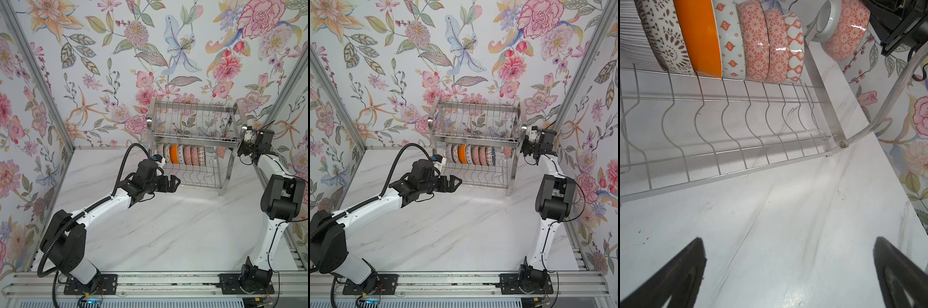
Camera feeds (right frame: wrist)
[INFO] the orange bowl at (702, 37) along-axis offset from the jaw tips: 19.0 cm
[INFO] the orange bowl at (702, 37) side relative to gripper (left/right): Left
